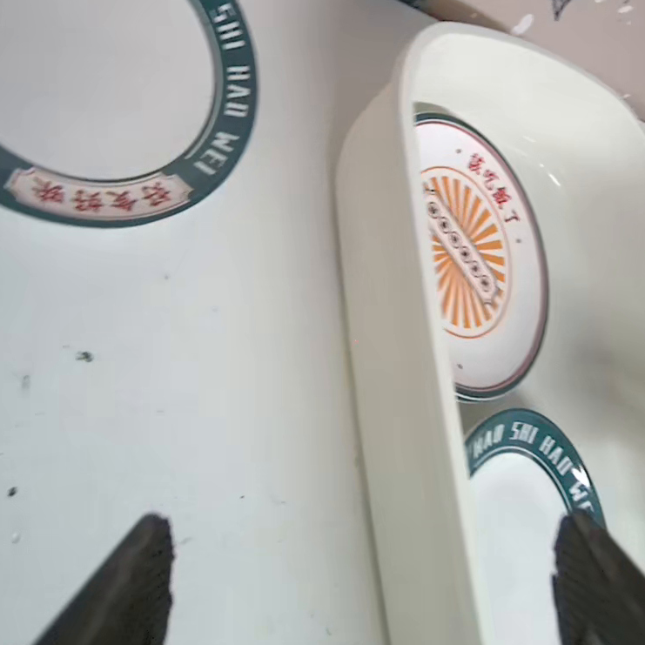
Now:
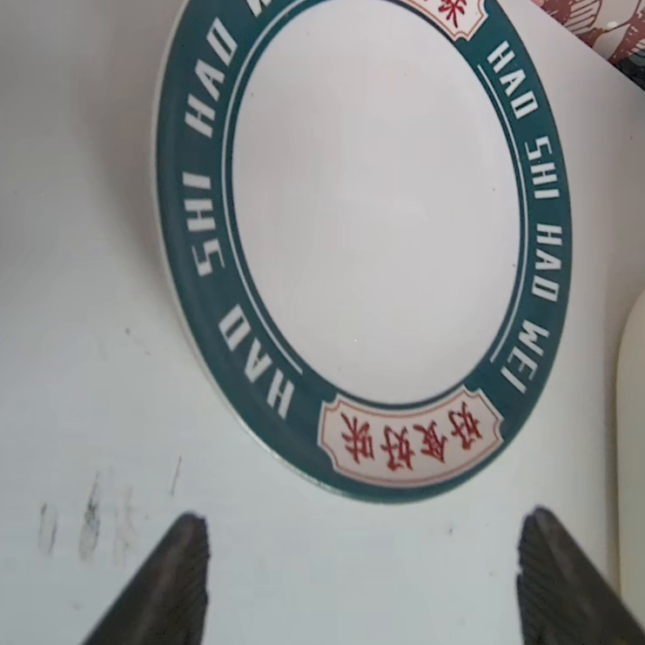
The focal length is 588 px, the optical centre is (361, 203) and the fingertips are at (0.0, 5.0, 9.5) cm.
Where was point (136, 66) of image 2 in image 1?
out of view
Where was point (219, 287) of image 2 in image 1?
out of view
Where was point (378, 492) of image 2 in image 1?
[60, 217]
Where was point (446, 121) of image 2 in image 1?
out of view
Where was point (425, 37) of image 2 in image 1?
out of view
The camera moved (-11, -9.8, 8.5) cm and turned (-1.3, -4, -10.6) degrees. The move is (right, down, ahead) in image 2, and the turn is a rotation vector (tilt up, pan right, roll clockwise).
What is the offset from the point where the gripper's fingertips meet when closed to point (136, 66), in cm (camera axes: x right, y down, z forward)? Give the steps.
In image 1: out of view, so can't triangulate
Depth by eye ≈ 15.8 cm
Right of the camera ≈ -6.1 cm
Down from the camera ≈ -3.4 cm
Offset = (right, down, depth) - fingertips = (-6.1, -3.4, 15.8) - (0.0, 5.0, 9.5) = (-6.1, -8.4, 6.3) cm
Is that point where the fingertips would close? no
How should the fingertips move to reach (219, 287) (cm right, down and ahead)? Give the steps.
In image 1: out of view, so can't triangulate
Depth by eye ≈ 15.3 cm
Right of the camera ≈ -3.7 cm
Down from the camera ≈ 2.0 cm
Offset = (right, down, depth) - fingertips = (-3.7, 2.0, 15.3) - (0.0, 5.0, 9.5) = (-3.7, -3.0, 5.8) cm
Is that point where the fingertips would close? no
